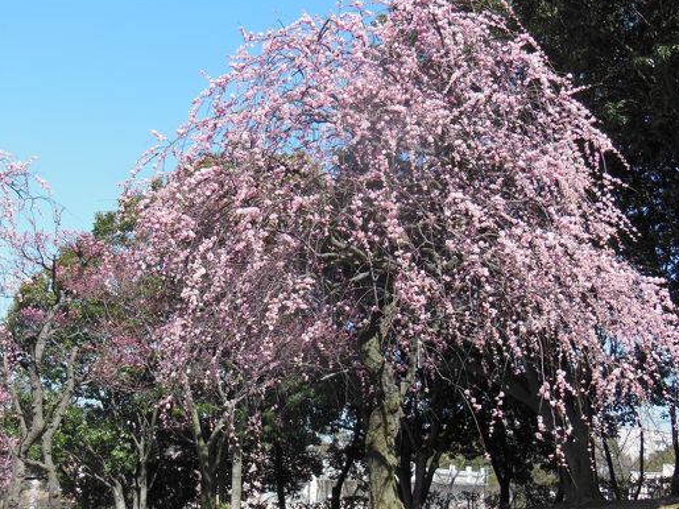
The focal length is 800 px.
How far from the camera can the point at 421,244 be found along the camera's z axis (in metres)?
10.0

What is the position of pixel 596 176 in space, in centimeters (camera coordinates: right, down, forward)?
(508, -155, 1578)

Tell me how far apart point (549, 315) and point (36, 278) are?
42.8 feet

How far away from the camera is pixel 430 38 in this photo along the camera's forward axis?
10.4m

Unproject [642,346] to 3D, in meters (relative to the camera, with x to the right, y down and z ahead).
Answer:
(3.99, 1.20, 10.55)

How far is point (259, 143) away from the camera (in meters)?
9.85

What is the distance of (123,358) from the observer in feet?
70.8

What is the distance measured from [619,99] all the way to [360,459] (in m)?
18.9

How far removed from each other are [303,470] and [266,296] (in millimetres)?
24267

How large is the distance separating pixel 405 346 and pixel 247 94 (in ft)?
13.6

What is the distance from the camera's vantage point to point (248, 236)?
30.6 ft

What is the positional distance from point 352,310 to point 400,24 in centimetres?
392

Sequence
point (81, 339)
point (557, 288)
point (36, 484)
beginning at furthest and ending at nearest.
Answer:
point (36, 484), point (81, 339), point (557, 288)

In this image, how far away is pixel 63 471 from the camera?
2820 cm

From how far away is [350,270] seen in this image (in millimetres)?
11334

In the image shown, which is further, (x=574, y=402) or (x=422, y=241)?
(x=574, y=402)

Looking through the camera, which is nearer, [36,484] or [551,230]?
[551,230]

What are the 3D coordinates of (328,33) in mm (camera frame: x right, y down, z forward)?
(-139, -2906, 10494)

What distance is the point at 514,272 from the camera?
385 inches

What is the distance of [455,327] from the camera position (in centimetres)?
1111

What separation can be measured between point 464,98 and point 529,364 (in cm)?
765

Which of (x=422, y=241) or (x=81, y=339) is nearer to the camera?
(x=422, y=241)

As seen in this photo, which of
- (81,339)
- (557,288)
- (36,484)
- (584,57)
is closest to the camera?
(557,288)
